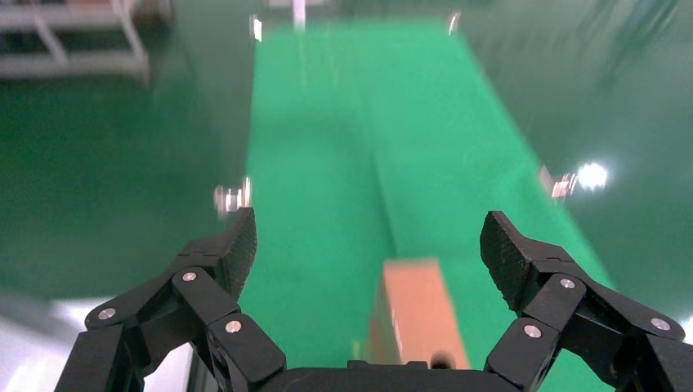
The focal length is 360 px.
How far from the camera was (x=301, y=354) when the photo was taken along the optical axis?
0.483 m

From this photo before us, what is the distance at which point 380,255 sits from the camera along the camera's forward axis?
0.576 m

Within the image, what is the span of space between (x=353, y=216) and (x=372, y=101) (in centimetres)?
29.6

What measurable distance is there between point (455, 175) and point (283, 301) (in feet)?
1.245

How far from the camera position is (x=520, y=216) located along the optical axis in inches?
23.87

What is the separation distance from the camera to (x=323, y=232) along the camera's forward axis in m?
0.606

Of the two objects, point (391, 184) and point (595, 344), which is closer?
point (595, 344)

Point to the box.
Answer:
(418, 314)

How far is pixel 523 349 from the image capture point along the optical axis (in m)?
0.077

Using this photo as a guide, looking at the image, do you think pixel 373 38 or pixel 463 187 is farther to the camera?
pixel 373 38

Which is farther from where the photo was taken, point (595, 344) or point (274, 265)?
point (274, 265)

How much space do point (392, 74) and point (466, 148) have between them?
0.883 ft

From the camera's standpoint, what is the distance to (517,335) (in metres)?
0.081

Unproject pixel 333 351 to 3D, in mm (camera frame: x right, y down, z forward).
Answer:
(-22, 206, 484)

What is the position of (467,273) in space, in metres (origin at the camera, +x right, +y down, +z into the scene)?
(0.184, 0.113, 0.550)

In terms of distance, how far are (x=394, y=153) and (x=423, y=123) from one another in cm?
10.4

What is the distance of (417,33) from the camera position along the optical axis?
92.7 cm

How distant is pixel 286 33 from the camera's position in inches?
38.04
